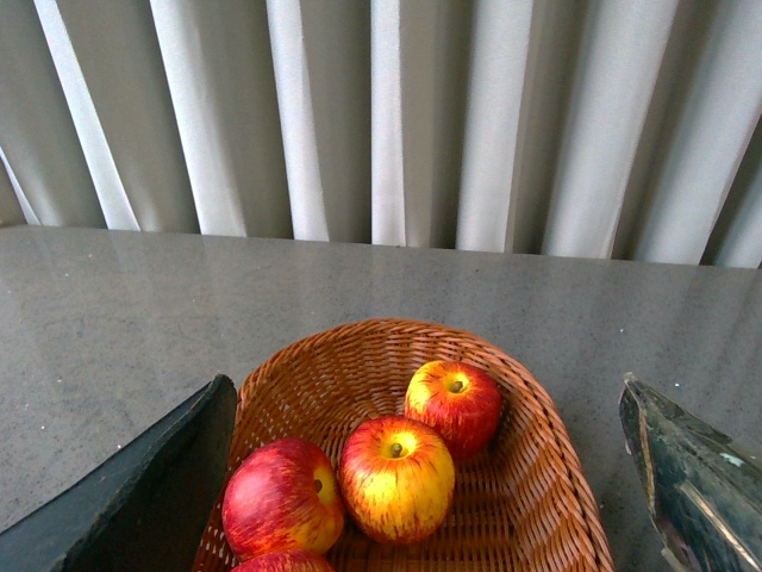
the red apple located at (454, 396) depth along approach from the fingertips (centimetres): 17.8
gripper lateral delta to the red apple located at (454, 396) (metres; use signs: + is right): 0.044
